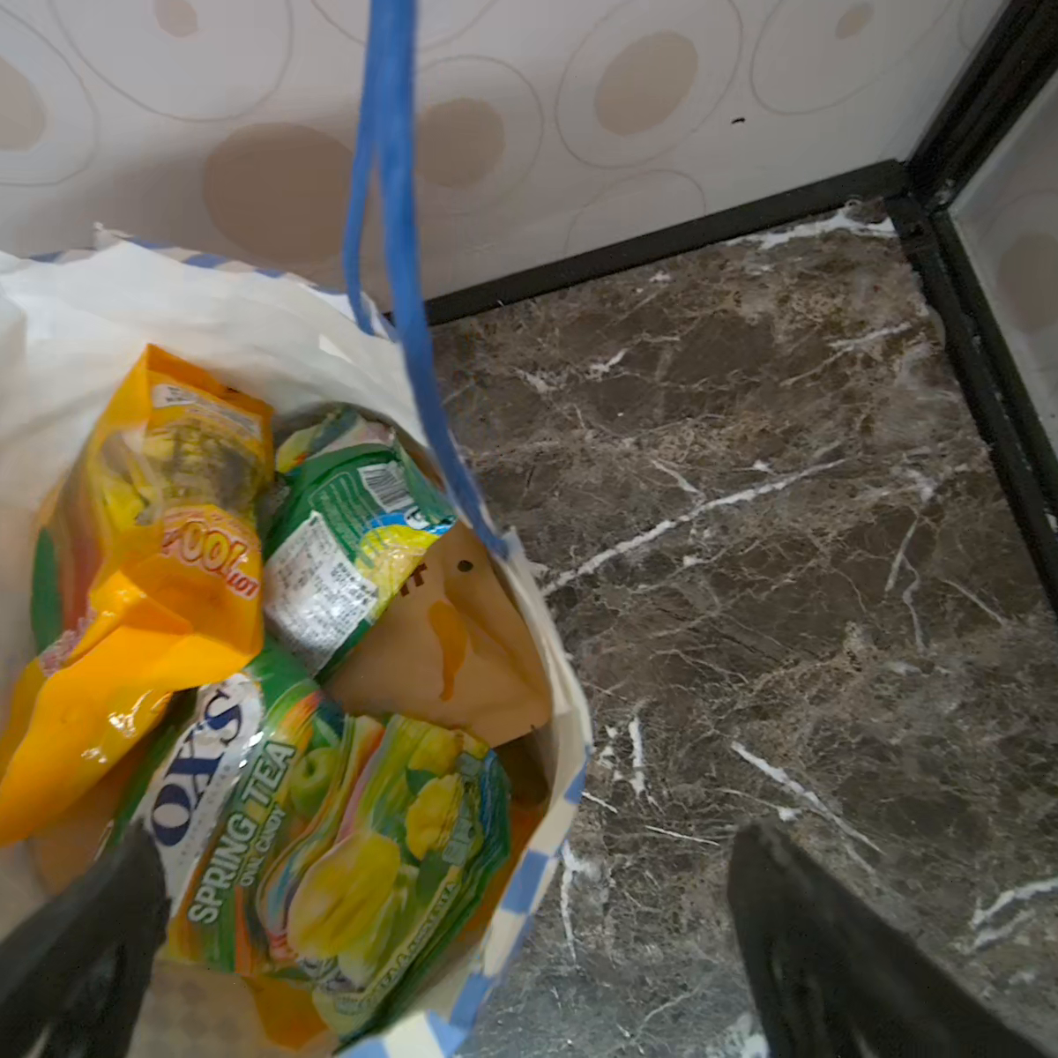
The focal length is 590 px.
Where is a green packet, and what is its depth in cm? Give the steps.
Pixel: (324, 824)
Edge pixels: (145, 763), (468, 918)
Size in pixels = √((468 - 145)² + (918 - 763)²) = 358 px
Real size ≈ 14.4 cm
Depth = focal length · real size / size in pixels = 590 · 14.4 / 358 = 23.7 cm
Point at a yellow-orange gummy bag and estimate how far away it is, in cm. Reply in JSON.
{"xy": [148, 563], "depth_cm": 20.9}
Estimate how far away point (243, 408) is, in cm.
28.4
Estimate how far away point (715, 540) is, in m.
0.368
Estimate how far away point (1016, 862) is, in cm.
30.2
